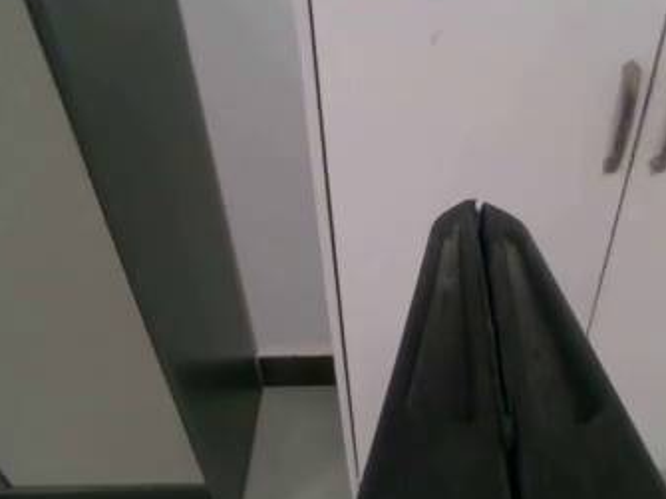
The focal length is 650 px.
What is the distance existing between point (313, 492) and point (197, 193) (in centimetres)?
49.3

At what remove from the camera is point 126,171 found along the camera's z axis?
0.609 metres

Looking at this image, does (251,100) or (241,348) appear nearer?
(251,100)

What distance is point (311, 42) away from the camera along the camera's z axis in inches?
18.13

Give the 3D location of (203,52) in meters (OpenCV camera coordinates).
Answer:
(-0.145, -0.225, 0.787)

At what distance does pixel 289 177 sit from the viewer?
88.3 cm

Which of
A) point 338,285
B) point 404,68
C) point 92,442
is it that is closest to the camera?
point 404,68

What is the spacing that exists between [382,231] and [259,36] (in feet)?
1.063

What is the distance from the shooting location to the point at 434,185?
0.535 m

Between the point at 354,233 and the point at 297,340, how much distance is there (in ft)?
1.822

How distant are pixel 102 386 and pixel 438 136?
1.509 feet

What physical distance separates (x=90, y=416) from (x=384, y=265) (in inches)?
15.69

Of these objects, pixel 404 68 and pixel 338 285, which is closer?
pixel 404 68

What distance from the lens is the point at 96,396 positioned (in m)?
0.751

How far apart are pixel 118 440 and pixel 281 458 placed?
315mm

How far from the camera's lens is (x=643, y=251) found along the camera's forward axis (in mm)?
571

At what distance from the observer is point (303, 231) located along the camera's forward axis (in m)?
0.939

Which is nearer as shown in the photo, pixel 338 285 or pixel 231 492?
pixel 338 285

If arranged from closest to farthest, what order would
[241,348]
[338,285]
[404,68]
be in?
1. [404,68]
2. [338,285]
3. [241,348]

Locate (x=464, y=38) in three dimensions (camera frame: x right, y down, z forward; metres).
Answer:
(0.091, -0.146, 0.454)

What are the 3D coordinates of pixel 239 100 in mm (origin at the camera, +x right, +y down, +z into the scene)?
(-110, -179, 822)

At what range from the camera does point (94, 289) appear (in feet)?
2.093

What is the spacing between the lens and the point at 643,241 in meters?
0.564
